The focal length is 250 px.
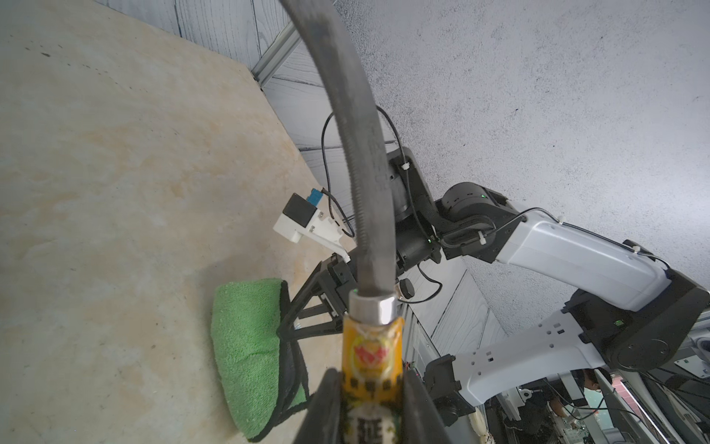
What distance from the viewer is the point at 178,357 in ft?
0.79

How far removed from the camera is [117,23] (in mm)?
356

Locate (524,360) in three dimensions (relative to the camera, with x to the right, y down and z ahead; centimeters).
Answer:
(23.5, 17.1, 36.2)

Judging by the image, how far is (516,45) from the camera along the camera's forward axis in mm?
503

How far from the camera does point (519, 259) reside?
269mm

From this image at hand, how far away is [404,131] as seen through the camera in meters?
0.62

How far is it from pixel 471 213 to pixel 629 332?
0.24 m

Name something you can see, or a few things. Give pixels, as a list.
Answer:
- grey blade (360, 153)

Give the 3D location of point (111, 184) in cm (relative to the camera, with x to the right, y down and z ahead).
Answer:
(-26.3, -4.9, 25.9)

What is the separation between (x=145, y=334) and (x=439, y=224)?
293mm

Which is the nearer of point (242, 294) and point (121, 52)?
point (242, 294)

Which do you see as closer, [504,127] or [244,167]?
[244,167]

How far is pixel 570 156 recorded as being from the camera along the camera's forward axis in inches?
20.98

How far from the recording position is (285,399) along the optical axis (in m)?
0.24

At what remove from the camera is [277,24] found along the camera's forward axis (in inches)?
23.05

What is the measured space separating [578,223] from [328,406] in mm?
715

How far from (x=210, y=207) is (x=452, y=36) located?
571mm

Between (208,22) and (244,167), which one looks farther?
(208,22)
